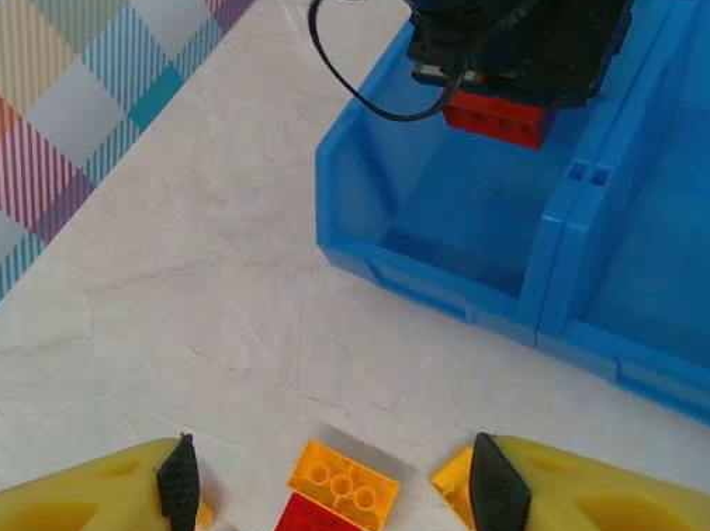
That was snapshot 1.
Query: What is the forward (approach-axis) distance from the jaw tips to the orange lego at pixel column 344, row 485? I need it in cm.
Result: 16.4 cm
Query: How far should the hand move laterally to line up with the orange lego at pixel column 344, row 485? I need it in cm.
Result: Right: 0.9 cm
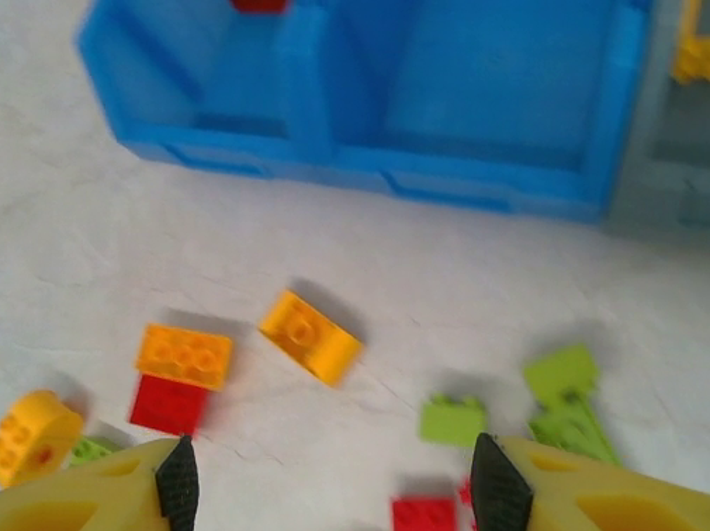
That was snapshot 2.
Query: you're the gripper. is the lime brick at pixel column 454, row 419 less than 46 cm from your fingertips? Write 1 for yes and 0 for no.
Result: 1
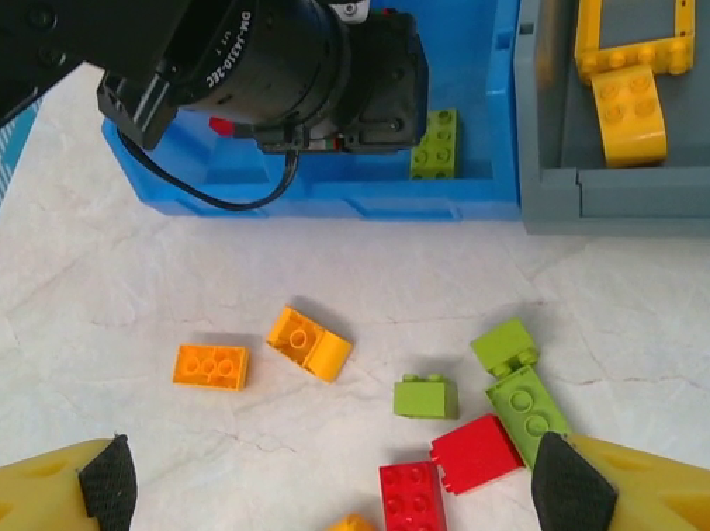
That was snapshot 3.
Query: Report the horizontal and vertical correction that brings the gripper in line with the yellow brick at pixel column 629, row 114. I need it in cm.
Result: Right: 17.1 cm, then up: 0.8 cm
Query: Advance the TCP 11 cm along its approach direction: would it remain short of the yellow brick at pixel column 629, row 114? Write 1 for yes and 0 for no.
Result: 1
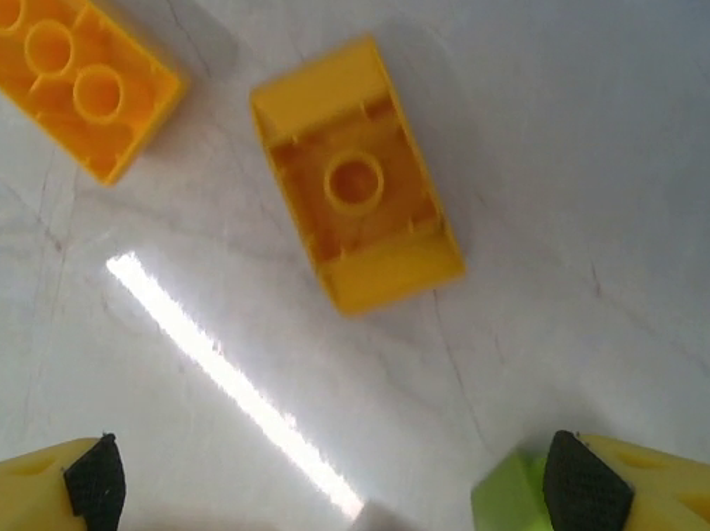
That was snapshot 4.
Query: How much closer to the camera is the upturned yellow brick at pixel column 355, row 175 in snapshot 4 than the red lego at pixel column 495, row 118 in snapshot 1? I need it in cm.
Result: 19.9 cm
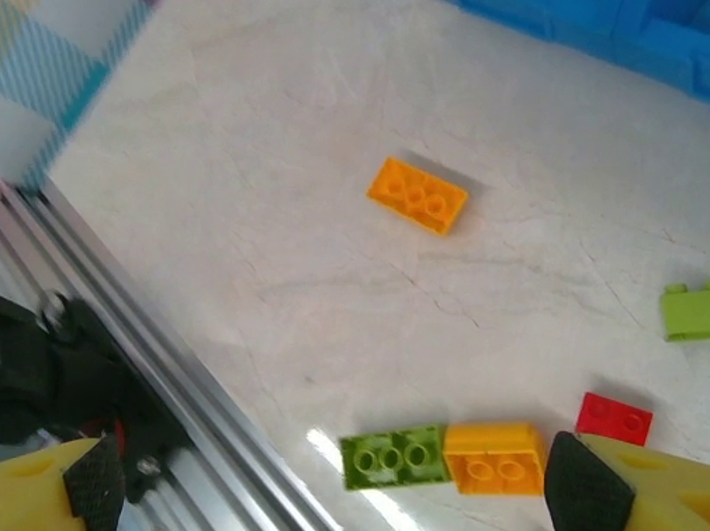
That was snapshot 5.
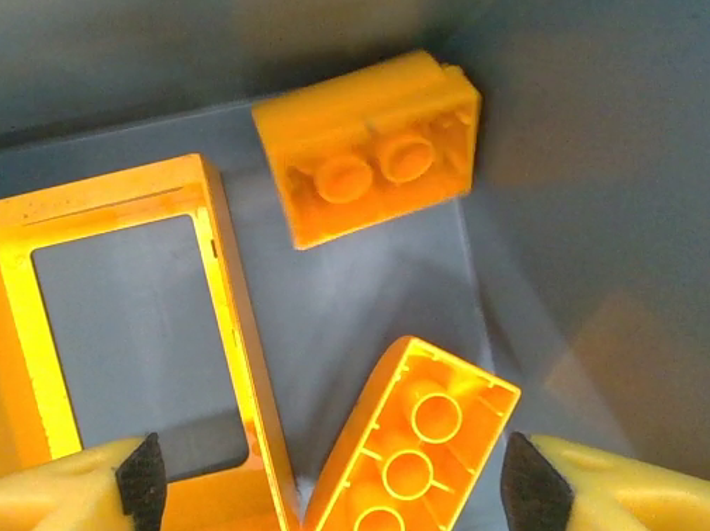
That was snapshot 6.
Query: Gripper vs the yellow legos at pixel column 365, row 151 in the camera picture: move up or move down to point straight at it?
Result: Up
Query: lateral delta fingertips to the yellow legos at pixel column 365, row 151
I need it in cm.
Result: Right: 0.8 cm
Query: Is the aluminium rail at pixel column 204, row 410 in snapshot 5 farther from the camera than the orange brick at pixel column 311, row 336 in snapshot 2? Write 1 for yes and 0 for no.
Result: 1
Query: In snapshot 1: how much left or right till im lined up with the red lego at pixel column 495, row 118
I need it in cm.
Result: Right: 9.8 cm
